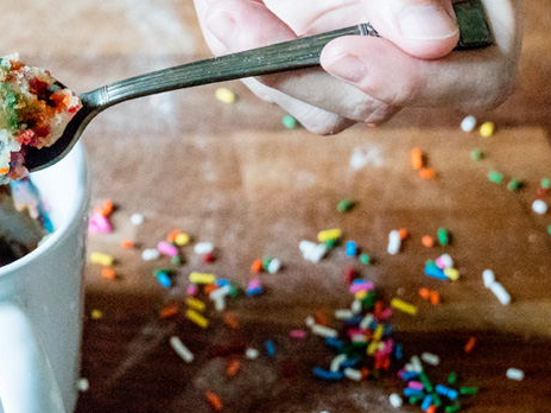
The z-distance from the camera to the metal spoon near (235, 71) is 39.0 centimeters.
